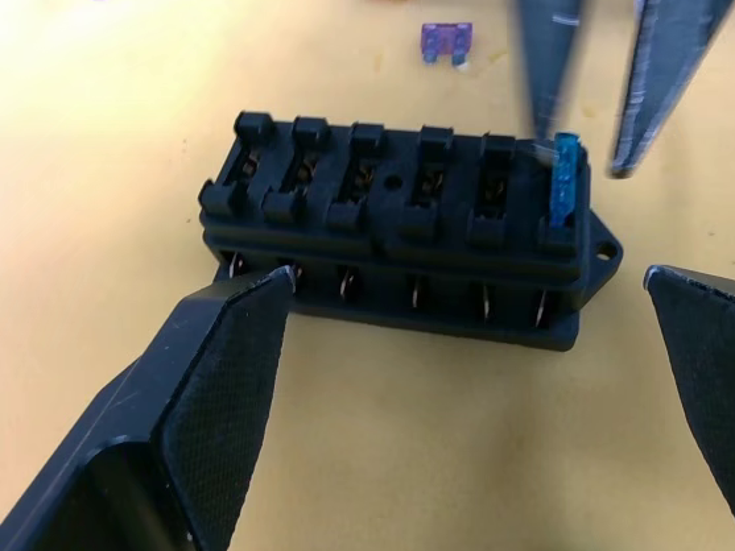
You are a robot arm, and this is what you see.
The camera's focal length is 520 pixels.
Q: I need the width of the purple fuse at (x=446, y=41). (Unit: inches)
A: 0.5in.
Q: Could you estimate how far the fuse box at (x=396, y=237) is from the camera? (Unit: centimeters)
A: 11.8cm.
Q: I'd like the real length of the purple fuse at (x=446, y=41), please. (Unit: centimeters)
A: 1.9cm.
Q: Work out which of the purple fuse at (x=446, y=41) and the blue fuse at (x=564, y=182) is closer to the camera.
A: The blue fuse.
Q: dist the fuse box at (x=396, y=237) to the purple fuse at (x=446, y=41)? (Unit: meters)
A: 0.100m.
